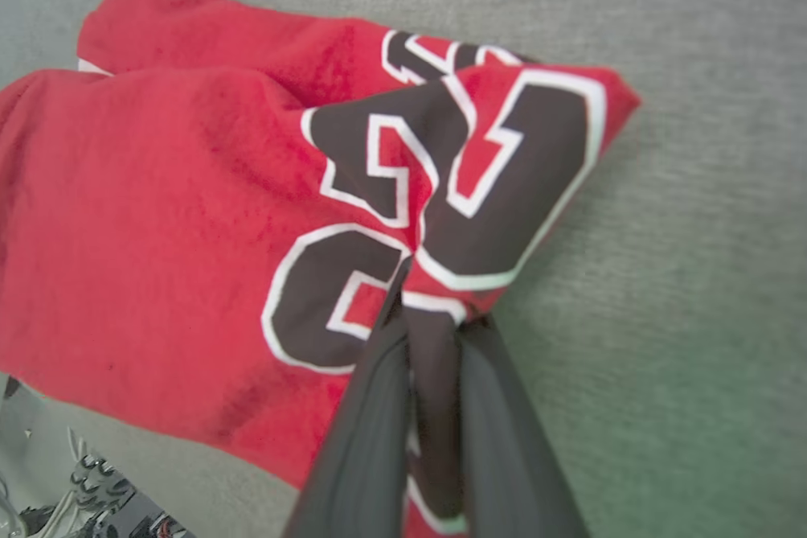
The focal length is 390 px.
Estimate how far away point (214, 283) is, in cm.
11.4
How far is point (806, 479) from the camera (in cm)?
8.0
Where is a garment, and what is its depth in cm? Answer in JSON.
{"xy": [158, 201], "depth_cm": 11.9}
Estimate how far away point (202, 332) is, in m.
0.11
